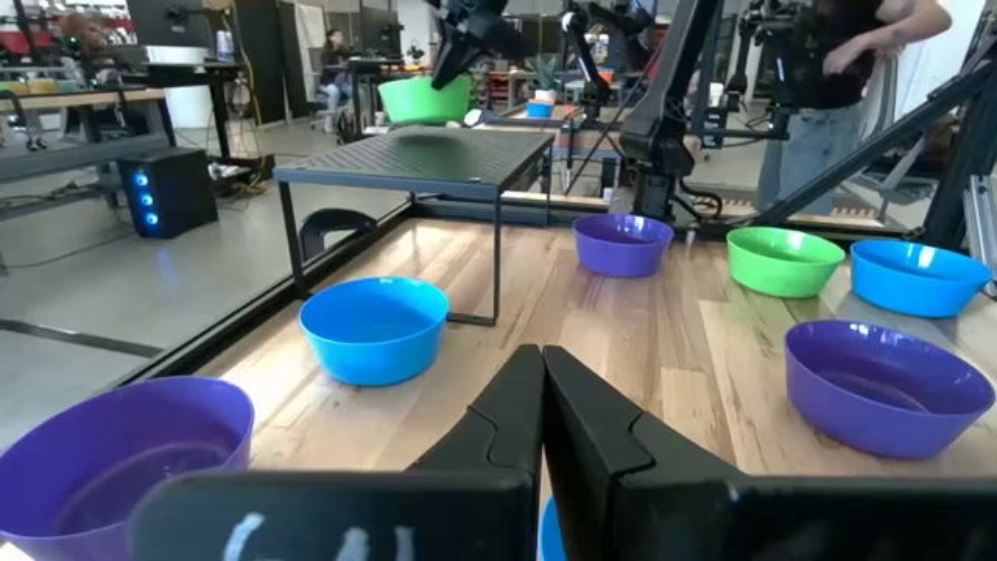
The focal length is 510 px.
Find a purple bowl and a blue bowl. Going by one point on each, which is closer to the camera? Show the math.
Purple bowl: at (857, 357), depth: about 39.5 cm
Blue bowl: at (371, 318), depth: about 46.0 cm
Compare the depths: 39.5 < 46.0
Answer: purple bowl
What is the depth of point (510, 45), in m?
0.52
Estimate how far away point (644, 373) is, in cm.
41.1
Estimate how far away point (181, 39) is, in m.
3.58
